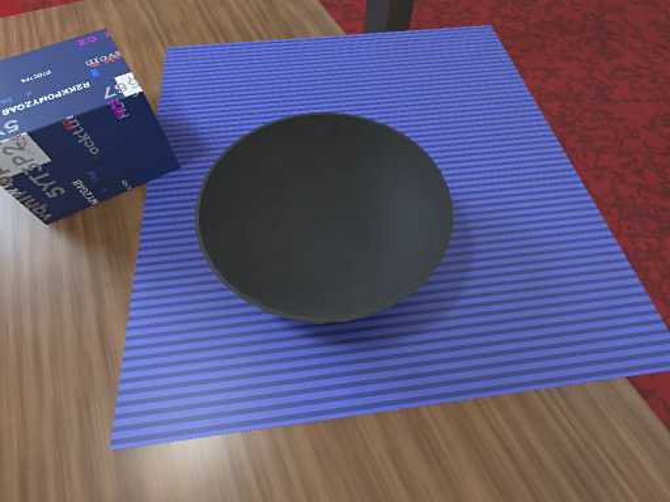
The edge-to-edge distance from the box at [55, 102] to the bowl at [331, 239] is 69 mm.
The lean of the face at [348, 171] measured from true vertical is 51 degrees.
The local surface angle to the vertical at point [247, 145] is 19 degrees.
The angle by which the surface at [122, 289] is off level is 0 degrees.
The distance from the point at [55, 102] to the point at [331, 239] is 242 mm.
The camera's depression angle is 60 degrees.
